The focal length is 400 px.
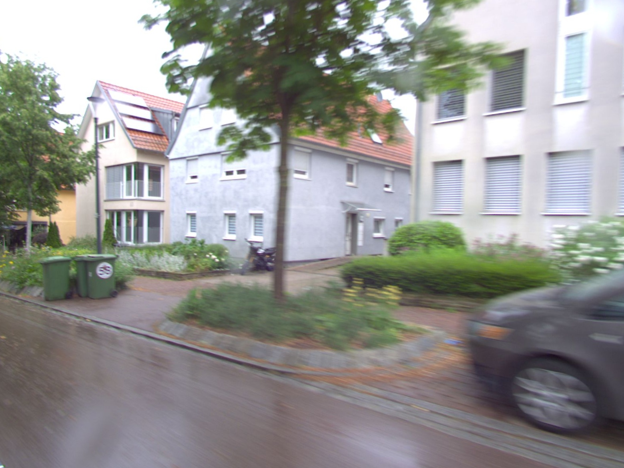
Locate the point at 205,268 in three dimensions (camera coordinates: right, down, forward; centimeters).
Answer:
(-384, 120, 1412)

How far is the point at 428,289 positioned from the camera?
27.3 ft

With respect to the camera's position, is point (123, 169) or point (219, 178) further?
point (123, 169)

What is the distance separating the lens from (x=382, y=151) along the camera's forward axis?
74.1 feet

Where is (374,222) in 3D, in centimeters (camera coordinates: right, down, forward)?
(322, -59, 2142)

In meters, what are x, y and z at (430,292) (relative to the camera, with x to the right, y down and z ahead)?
(2.37, 1.14, 8.27)

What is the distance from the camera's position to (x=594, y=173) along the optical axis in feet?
34.2

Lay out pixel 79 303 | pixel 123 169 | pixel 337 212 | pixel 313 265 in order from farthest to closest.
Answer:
pixel 123 169 → pixel 337 212 → pixel 313 265 → pixel 79 303

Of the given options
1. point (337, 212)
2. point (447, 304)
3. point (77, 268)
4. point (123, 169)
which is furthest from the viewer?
point (123, 169)

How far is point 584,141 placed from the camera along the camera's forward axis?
1038 cm

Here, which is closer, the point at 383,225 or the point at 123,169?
the point at 383,225

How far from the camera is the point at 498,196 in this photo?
11.7 m

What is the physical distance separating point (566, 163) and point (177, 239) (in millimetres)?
16564

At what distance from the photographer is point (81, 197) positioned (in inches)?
1067

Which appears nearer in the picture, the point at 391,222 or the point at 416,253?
the point at 416,253

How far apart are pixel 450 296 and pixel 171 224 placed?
16.2m

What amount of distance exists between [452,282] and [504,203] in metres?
4.81

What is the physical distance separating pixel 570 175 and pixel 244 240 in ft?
38.2

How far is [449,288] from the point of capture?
26.3ft

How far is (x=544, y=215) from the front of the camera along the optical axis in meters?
10.9

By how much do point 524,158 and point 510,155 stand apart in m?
0.33

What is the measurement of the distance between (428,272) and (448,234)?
2948 mm

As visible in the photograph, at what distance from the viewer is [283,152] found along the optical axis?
597 cm
